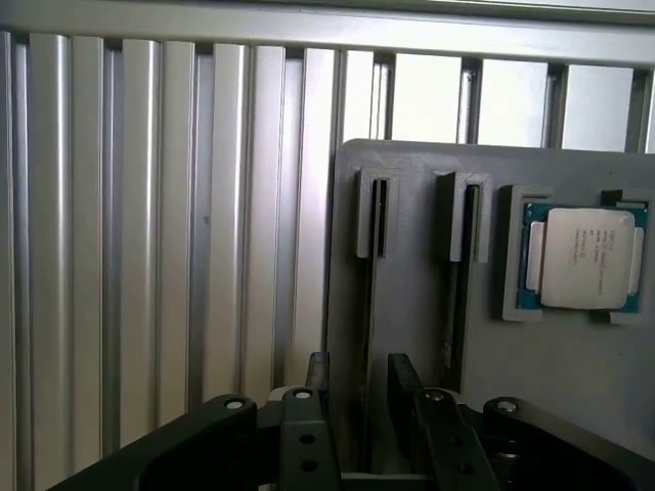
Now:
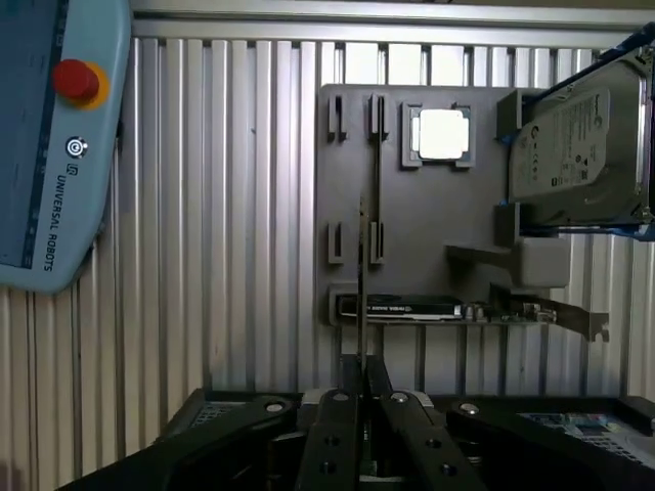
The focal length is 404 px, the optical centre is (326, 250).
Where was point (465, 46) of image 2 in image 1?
[636, 68]
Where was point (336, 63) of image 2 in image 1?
[374, 93]
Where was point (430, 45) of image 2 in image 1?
[566, 64]
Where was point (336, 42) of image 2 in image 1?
[377, 51]
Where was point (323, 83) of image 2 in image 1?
[349, 134]
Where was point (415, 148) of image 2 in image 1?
[530, 285]
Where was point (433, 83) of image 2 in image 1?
[566, 142]
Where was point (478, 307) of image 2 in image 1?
out of view
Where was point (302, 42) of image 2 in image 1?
[308, 49]
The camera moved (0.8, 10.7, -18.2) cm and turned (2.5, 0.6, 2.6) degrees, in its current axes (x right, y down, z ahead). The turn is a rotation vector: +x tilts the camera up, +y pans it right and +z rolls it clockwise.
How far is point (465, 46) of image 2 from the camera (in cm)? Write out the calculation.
In image 1: (636, 68)
Lens distortion: small
Corrected for the turn = (636, 68) rotated by (-2.5, -0.6, -2.6) degrees = (616, 77)
Shift in x = 616 − 465 = 151 px
Pixels from centre = 616 − 326 = 290 px
Depth = (focal length × move right − pixels from centre × move ahead) / shift = (404 × 0.8 − 290 × (-18.2)) / 151 = (323.2 − (-5278)) / 151 = 5601.2 / 151 = 37.1 cm
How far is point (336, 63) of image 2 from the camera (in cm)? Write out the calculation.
In image 1: (374, 93)
Lens distortion: small
Corrected for the turn = (374, 93) rotated by (-2.5, -0.6, -2.6) degrees = (362, 111)
Shift in y = 111 − 63 = 48 px
Pixels from centre = 111 − 250 = -139 px
Depth = (focal length × move down − pixels from centre × move ahead) / shift = (404 × 10.7 − (-139) × (-18.2)) / 48 = (4322.8 − 2529.8) / 48 = 1793 / 48 = 37.4 cm
